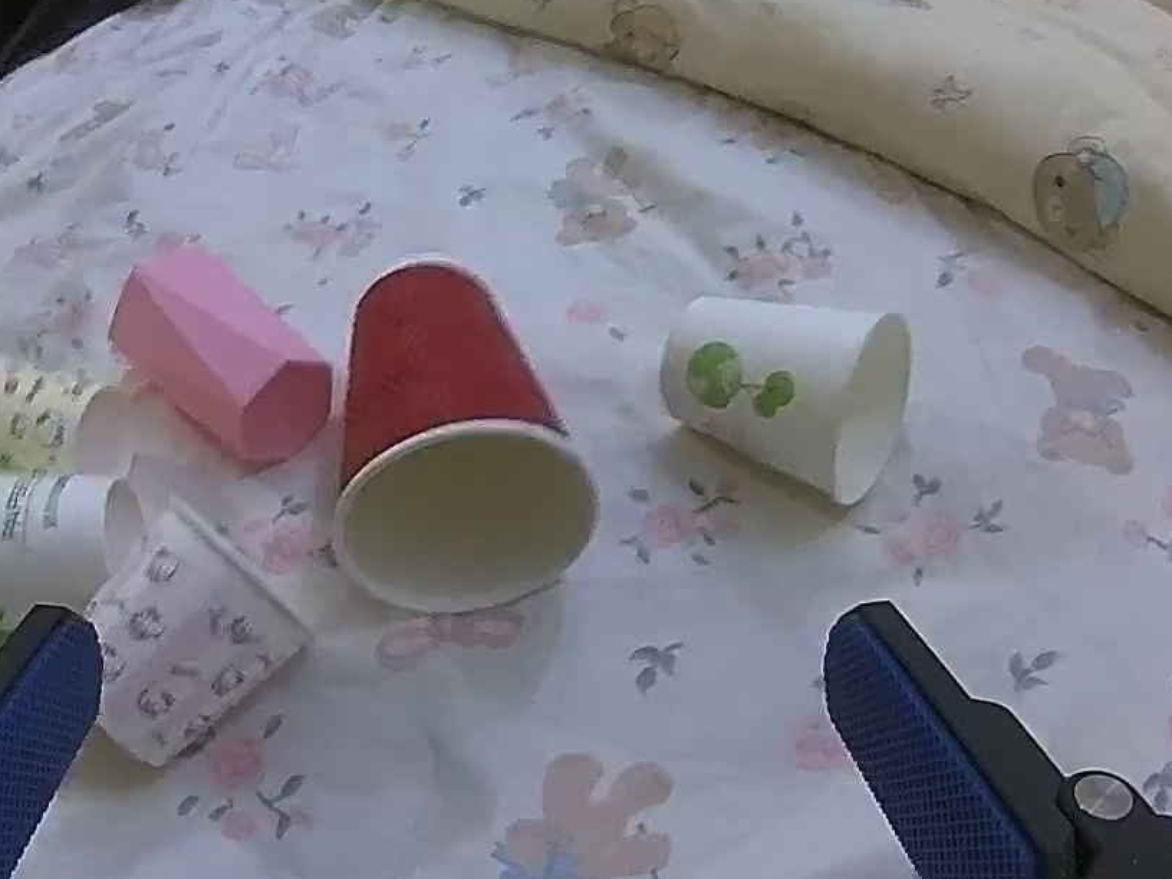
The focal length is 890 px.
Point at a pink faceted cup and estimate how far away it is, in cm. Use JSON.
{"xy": [217, 352], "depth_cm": 34.9}
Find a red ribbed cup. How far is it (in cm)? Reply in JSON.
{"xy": [438, 411], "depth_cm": 26.6}
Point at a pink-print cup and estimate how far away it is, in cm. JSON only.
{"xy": [197, 639], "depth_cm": 25.1}
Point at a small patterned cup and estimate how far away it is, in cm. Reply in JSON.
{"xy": [15, 411], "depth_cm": 33.0}
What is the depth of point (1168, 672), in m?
0.212
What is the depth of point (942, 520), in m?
0.286
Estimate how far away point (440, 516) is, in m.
0.292
